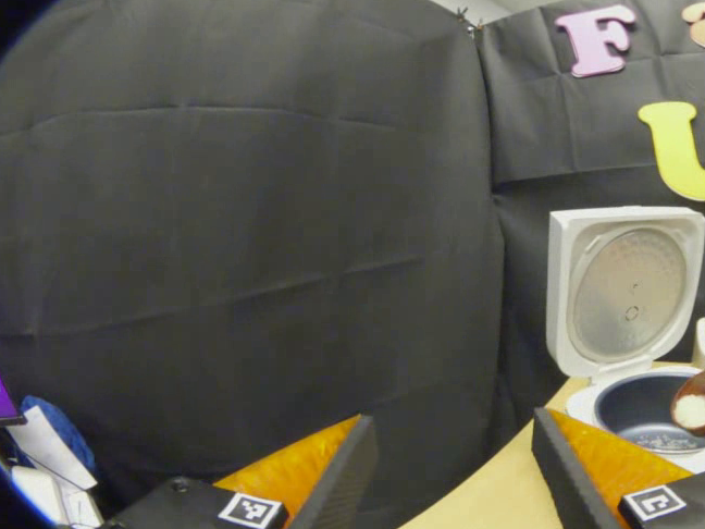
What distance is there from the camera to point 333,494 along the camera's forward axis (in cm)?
8.7

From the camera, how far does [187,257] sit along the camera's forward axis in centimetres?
63.7

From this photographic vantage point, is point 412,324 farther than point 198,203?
Yes

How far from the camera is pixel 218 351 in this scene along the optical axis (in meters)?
0.658

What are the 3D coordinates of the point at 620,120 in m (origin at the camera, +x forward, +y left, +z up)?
(0.658, -0.697, 0.470)

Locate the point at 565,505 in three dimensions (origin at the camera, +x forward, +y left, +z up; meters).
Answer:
(0.069, -0.060, -0.089)

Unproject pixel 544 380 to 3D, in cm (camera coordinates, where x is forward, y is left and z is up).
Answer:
(91.6, -58.7, -42.6)

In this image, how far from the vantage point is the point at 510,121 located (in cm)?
96.1

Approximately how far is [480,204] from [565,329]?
0.719 m

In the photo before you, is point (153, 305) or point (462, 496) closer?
point (462, 496)

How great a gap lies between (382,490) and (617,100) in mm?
1425

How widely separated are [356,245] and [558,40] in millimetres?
1022

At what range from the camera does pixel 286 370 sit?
716mm

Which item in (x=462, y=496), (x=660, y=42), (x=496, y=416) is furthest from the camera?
(x=496, y=416)

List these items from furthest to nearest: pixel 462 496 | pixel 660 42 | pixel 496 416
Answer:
pixel 496 416 > pixel 660 42 > pixel 462 496

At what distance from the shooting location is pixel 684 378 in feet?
0.929

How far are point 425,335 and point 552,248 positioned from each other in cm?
59.3

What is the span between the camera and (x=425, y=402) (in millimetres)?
864

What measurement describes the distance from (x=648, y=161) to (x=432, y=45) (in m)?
0.809

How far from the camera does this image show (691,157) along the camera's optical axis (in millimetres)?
503

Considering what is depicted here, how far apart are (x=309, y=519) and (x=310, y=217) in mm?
713

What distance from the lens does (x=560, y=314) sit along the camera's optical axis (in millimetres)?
341

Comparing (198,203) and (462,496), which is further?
(198,203)
